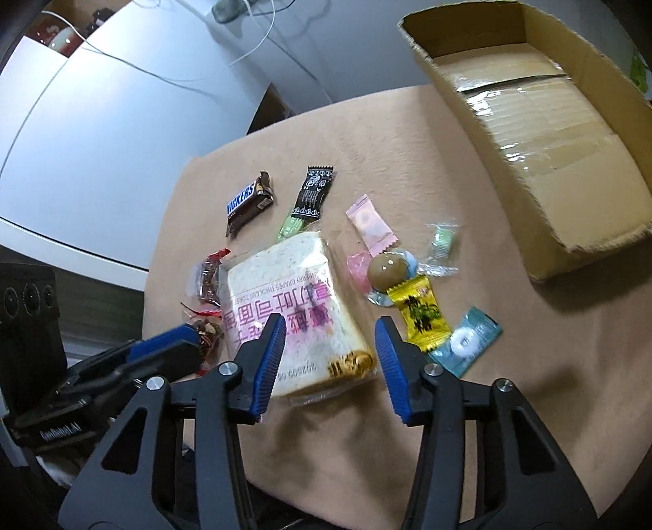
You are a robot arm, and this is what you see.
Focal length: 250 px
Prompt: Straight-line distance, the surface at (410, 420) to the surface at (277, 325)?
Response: 2.6 in.

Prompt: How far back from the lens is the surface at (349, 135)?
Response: 8.7 in.

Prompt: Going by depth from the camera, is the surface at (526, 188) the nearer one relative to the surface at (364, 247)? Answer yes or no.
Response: Yes.

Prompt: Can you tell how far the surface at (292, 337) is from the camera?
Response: 5.7 in.

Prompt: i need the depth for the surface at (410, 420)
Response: 2.5 in.

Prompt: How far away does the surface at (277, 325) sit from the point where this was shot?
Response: 4.2 in.

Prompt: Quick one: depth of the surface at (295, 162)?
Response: 9.7 in.

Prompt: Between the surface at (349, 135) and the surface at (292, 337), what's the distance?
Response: 7.3 in.

